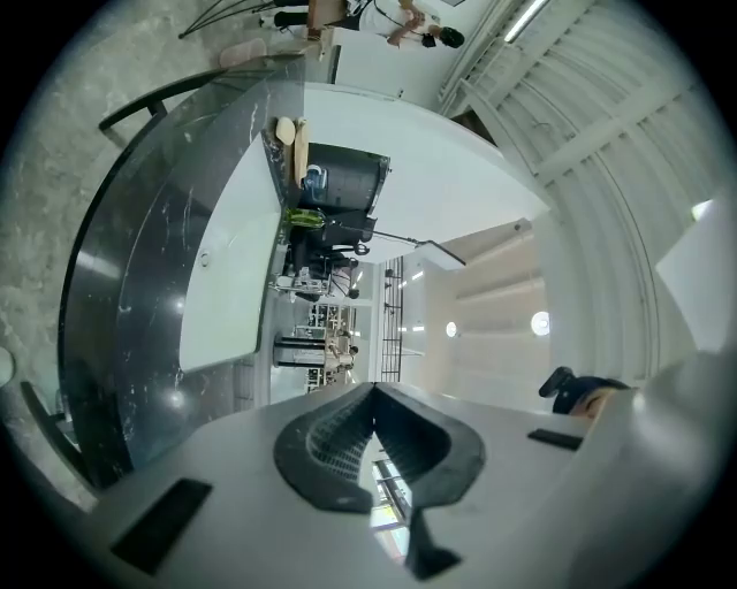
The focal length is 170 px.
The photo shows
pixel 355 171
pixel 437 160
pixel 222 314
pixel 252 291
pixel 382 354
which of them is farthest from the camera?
pixel 382 354

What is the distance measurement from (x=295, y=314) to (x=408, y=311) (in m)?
4.48

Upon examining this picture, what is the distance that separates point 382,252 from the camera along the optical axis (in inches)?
149.64

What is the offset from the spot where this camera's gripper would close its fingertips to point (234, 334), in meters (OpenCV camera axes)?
(-0.288, 0.025, 0.185)

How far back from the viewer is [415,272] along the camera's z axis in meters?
7.15

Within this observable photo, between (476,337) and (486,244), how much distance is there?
3.29m

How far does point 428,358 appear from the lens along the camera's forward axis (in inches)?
252.22

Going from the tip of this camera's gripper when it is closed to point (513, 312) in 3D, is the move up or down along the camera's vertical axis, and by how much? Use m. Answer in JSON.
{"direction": "down", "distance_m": 0.431}

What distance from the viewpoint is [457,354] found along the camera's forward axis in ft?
19.93

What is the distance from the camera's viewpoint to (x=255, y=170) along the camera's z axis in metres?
0.27

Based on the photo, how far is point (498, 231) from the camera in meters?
4.79

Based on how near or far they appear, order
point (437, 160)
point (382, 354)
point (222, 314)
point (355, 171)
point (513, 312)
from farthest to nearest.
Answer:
point (382, 354)
point (513, 312)
point (355, 171)
point (437, 160)
point (222, 314)

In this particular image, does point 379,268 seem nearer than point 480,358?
No

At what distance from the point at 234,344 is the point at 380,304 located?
620.3 centimetres

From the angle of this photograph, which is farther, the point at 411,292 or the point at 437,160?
the point at 411,292

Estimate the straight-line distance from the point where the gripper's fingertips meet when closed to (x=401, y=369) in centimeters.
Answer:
674.8

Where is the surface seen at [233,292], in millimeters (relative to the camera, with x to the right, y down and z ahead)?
(-272, -6, 287)

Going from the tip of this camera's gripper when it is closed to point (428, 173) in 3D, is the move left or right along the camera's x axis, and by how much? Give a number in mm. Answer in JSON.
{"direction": "right", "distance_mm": 392}

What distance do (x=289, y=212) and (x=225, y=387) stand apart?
0.56 meters

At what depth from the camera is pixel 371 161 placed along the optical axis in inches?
44.67

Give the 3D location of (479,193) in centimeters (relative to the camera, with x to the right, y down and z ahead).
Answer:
(86.2, -82.2, 114.3)

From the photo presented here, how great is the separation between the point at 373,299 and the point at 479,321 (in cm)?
389.8

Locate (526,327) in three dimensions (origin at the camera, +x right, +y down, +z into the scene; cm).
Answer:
(419.3, 85.3, 374.8)

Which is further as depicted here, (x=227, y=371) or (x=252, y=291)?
(x=252, y=291)

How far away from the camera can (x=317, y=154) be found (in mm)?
1045

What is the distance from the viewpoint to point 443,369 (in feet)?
20.73

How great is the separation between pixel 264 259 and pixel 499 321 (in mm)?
6118
